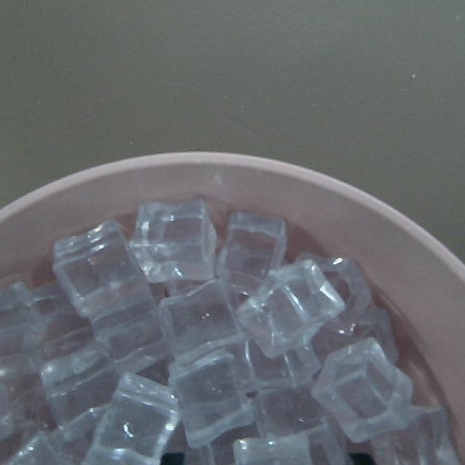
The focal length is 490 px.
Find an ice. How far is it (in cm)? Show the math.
Position in the image: (210, 328)
Edges: (164, 334), (229, 309)
Size in pixels = √((229 − 164)² + (334 − 309)²) = 70 px
Physical size ≈ 2.3 cm
Depth = focal length × physical size / size in pixels = 490 × 2.3 / 70 = 16.1 cm
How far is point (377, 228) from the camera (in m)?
0.14
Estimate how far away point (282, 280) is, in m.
0.15
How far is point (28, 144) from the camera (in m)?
0.25
